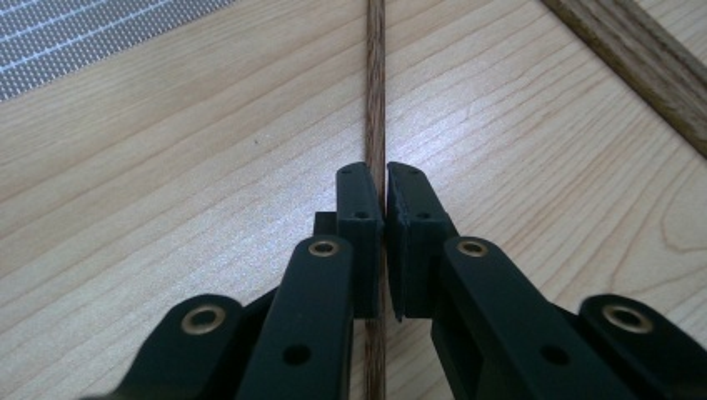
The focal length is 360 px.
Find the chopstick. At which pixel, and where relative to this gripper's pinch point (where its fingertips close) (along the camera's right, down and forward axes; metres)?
[376, 100], offset (-0.002, -0.043, 0.016)

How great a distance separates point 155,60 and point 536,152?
5.55 inches

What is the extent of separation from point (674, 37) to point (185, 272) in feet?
0.681

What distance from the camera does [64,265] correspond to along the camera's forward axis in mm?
106

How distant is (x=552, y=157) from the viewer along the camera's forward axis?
12.7 centimetres

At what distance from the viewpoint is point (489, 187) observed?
0.400 feet

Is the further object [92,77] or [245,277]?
[92,77]

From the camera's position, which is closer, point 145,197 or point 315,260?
point 315,260

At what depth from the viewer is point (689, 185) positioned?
0.126 m

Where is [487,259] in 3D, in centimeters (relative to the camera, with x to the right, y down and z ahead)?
(2.6, 1.2, 7.1)

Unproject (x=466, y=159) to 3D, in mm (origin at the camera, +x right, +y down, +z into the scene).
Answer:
(39, -14, 125)

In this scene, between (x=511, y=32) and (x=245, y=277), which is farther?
(x=511, y=32)

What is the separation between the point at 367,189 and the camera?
3.65 inches

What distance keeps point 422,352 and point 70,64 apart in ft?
0.506

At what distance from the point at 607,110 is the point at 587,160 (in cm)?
2.5

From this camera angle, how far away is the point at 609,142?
131 mm

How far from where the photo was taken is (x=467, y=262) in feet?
0.230

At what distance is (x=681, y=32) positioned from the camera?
0.151 metres
